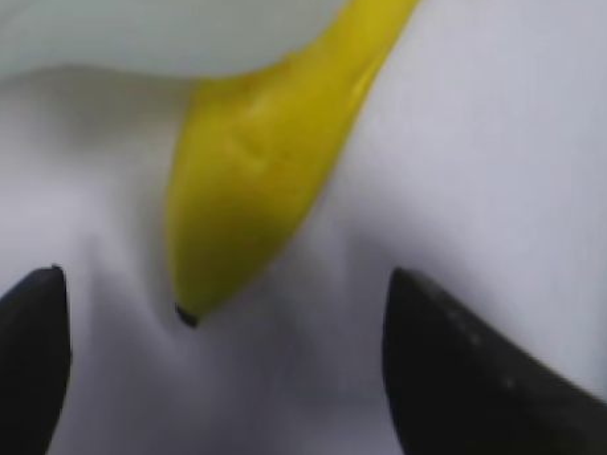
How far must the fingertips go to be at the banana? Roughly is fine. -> 3 cm from the fingertips.
